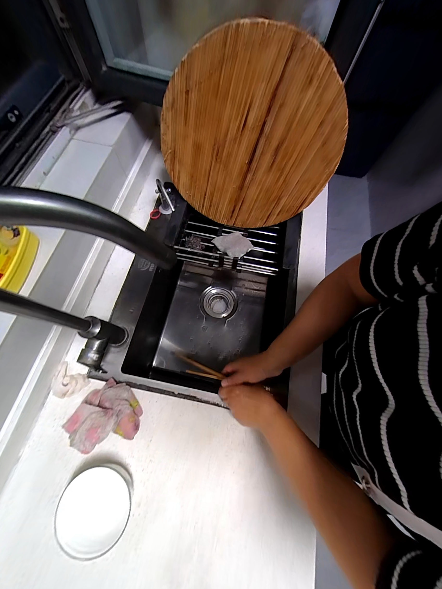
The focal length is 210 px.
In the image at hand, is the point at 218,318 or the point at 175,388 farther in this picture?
the point at 218,318

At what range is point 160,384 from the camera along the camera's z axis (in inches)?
18.28

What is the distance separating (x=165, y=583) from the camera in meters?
0.36

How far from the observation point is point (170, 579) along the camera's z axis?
0.36 m

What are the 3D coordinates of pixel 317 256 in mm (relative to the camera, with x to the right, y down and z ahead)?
(275, -108, 592)

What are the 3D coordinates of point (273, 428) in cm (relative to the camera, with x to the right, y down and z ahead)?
(8.5, 21.9, 33.8)

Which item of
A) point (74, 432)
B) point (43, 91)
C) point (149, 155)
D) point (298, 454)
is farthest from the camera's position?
point (149, 155)

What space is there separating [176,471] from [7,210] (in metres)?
0.48

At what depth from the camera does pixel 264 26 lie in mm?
310

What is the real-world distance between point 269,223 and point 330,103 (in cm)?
30.3

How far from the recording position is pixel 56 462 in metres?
0.41

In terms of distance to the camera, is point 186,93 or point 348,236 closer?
point 186,93

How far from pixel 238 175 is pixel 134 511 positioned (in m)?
0.76

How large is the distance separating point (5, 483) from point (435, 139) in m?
1.85

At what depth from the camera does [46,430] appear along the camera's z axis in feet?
1.41

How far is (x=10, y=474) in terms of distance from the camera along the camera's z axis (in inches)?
16.03

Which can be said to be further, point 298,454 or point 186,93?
point 186,93

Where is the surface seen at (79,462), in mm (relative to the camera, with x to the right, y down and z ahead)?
(-277, 329, 405)

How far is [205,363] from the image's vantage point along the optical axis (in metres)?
0.67

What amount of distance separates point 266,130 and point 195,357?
2.067 feet

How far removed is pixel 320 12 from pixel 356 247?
1167 millimetres

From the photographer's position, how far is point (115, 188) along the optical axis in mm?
589

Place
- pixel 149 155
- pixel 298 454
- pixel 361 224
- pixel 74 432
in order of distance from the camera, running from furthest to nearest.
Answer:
1. pixel 361 224
2. pixel 149 155
3. pixel 74 432
4. pixel 298 454
